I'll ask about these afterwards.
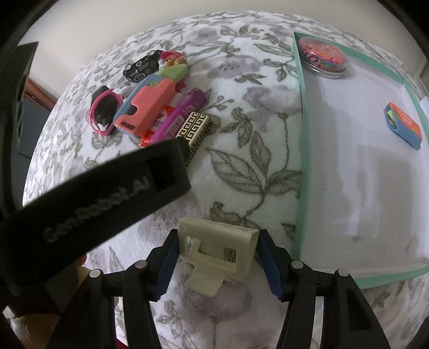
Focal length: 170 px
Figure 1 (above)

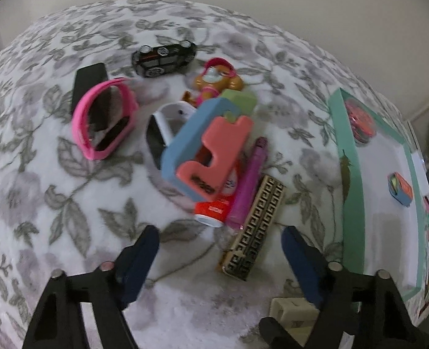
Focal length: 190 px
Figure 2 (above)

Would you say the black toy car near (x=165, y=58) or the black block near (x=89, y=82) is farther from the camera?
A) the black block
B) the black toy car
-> B
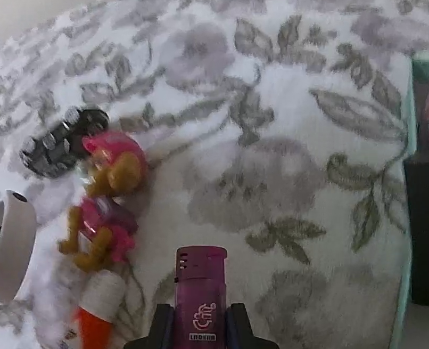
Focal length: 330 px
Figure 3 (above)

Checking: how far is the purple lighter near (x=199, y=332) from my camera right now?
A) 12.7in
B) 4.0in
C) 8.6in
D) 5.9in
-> B
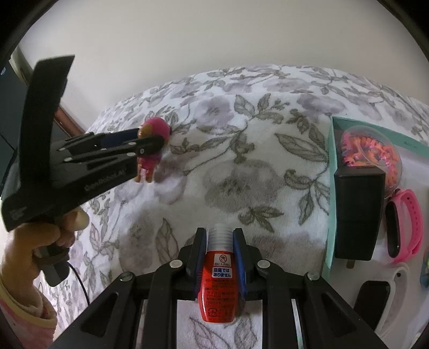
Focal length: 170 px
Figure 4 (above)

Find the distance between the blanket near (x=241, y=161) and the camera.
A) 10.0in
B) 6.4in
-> B
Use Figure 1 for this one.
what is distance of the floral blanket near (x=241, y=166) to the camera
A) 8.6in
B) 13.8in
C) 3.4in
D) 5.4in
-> D
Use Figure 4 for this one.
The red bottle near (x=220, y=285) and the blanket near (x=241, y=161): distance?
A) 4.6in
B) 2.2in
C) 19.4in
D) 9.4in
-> A
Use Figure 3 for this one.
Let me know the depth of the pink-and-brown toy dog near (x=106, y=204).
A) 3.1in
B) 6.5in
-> B
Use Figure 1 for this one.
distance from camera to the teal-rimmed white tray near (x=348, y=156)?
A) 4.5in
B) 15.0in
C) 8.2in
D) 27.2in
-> A
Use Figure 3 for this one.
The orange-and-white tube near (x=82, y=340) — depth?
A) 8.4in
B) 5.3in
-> B
